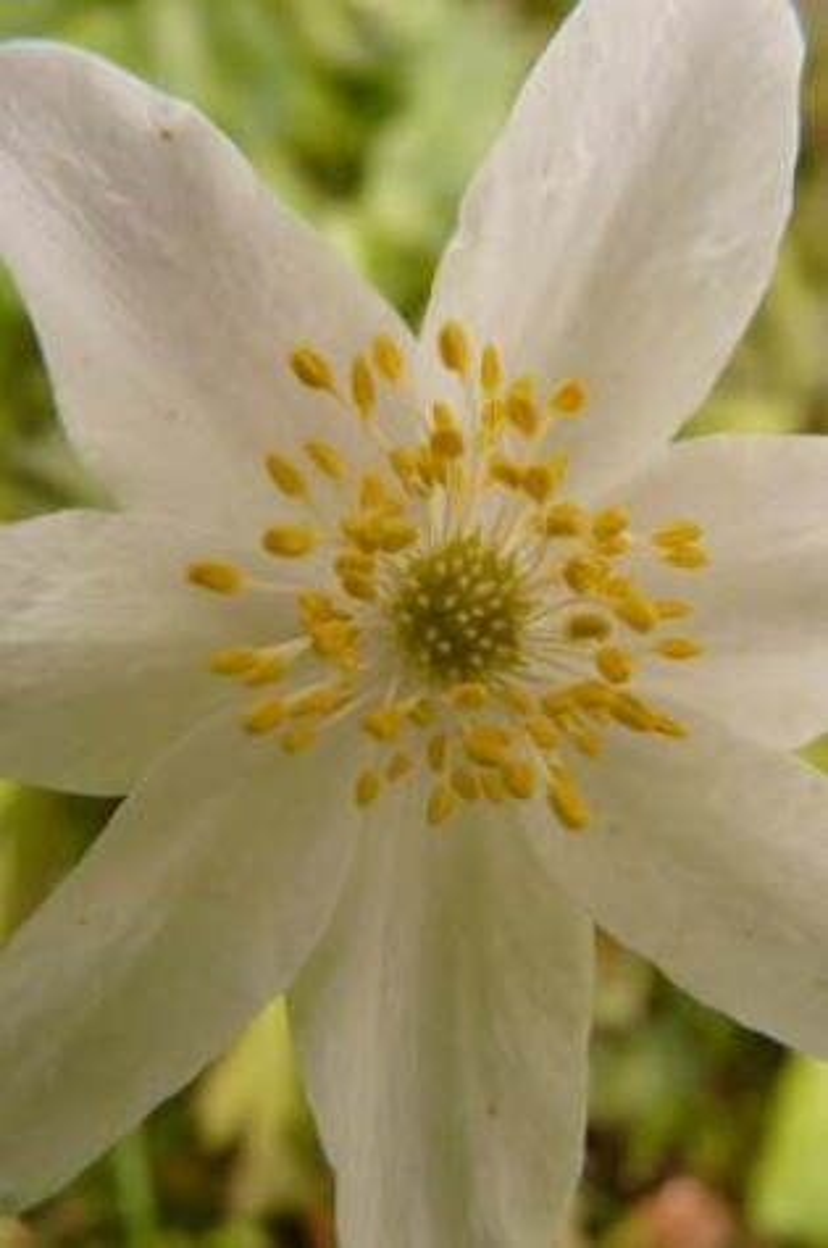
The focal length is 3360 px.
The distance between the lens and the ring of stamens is 8.8 cm.
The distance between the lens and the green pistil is 8.7 cm.
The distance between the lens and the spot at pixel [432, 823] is 8.6 cm.
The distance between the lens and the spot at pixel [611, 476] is 8.7 cm.
